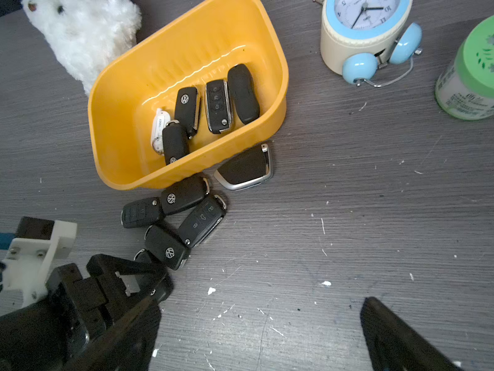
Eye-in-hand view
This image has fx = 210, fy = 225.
- I'm about to grab the black car key located at (208, 214). How wide is it?
- 3.4 centimeters
- Report the longest visible dimension of the black car key located at (208, 214).
- 7.0 centimeters
- How far back from the lens is the black car key located at (208, 214)?
- 25.6 centimeters
- how far away is the storage box located at (222, 35) from the camera in this shot
- 27.2 centimeters
